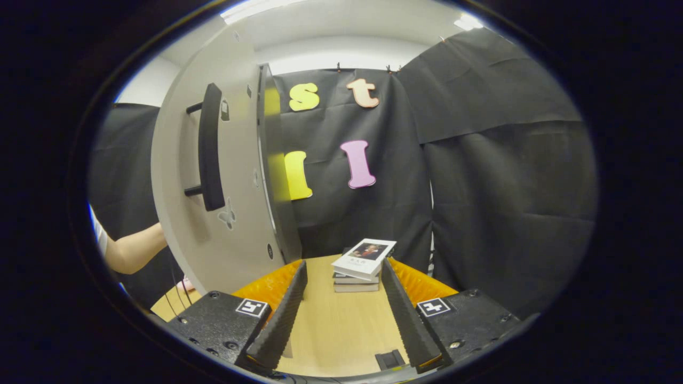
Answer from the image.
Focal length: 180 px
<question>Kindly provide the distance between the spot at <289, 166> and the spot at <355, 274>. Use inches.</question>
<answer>around 24.1 inches</answer>
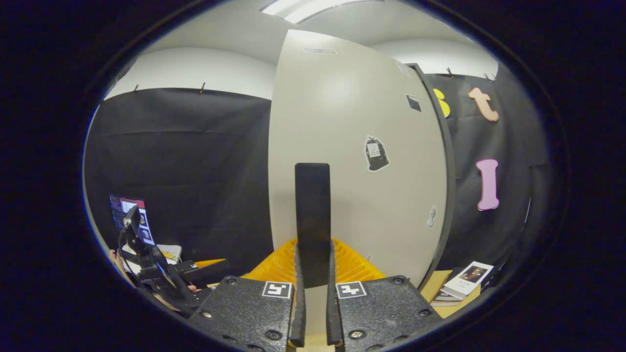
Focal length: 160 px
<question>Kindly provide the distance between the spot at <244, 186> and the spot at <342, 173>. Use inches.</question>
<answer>around 19.6 inches</answer>
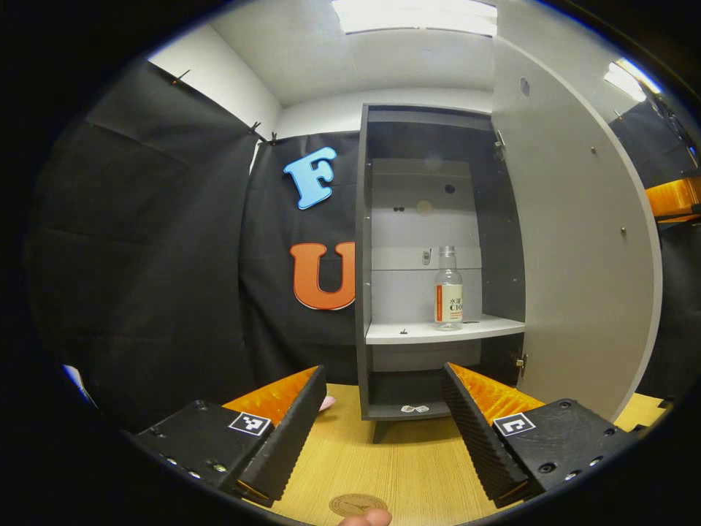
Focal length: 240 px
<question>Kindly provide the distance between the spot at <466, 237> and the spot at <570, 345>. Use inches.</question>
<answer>around 20.0 inches</answer>
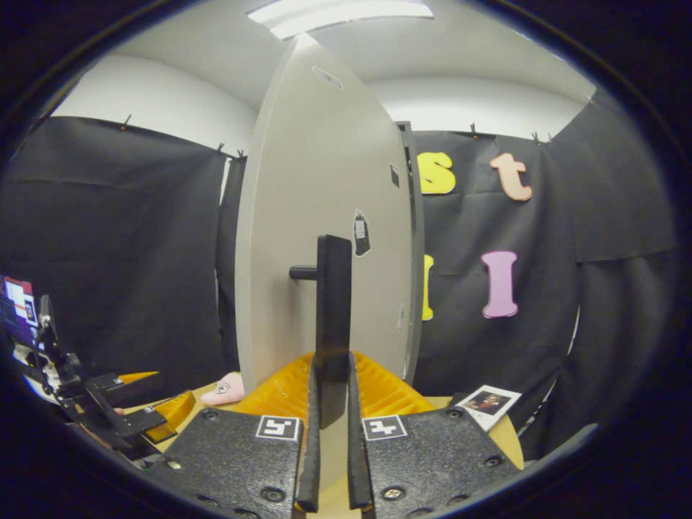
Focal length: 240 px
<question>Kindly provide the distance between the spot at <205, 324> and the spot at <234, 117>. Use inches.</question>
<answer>around 63.1 inches</answer>
